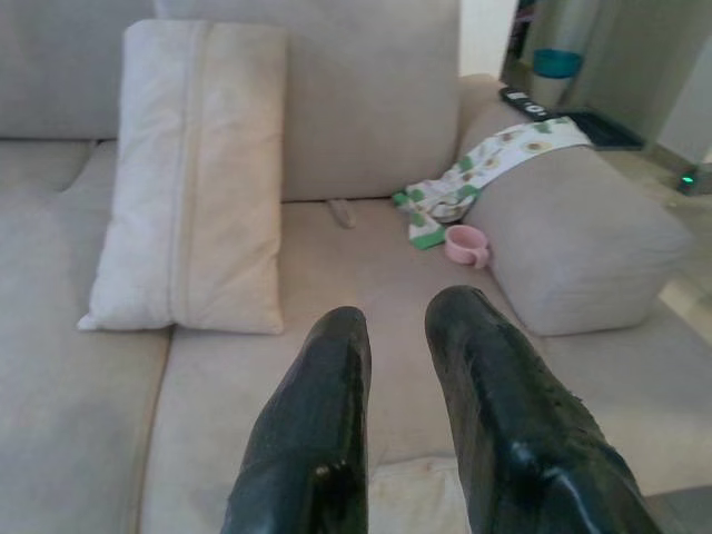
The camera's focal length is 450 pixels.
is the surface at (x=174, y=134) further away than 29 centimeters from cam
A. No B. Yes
B

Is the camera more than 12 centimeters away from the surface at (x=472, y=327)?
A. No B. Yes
A

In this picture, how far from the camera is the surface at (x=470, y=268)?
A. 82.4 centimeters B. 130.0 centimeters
A

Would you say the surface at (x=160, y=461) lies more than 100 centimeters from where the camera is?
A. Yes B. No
B

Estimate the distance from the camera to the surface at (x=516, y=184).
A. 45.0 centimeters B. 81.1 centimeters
B

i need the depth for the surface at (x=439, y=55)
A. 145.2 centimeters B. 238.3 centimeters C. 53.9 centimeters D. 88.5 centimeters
D

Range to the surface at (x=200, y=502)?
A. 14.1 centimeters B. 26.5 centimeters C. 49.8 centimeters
C

